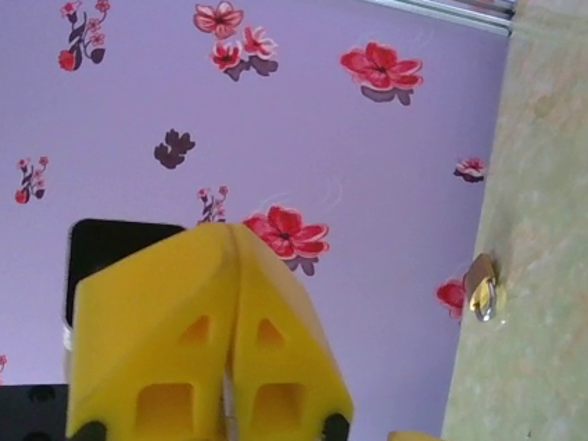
Say which is more distant from the camera: the spot at (537,164) or the spot at (578,411). Tell me briefly.
Answer: The spot at (537,164) sits farther back.
What distance is the spot at (74,15) from the camera at? In mm, please. Roughly is fine. Tell me briefly.
Answer: The spot at (74,15) sits about 762 millimetres away.
distance from camera to the spot at (340,212)? In mm, please. Roughly is fine. Tell me briefly.
Answer: About 734 millimetres.
i need the depth for the spot at (115,210)
In mm, please. Roughly is fine. Tell me briefly.
Answer: Close to 715 millimetres.
Please report the distance between the lens and the spot at (415,31). In mm, please. Roughly is fine. Tell me briefly.
Answer: Somewhere near 792 millimetres.
How far away from the viewer does the spot at (413,366) sit? In mm, please. Roughly is fine. Tell me briefly.
Answer: Approximately 697 millimetres.
